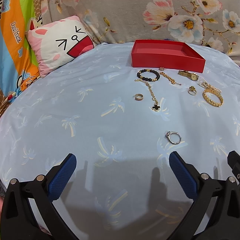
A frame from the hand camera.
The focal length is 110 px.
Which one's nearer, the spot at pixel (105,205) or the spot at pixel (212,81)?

the spot at pixel (105,205)

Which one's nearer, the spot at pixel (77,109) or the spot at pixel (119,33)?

the spot at pixel (77,109)

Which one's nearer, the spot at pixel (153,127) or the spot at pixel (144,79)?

the spot at pixel (153,127)

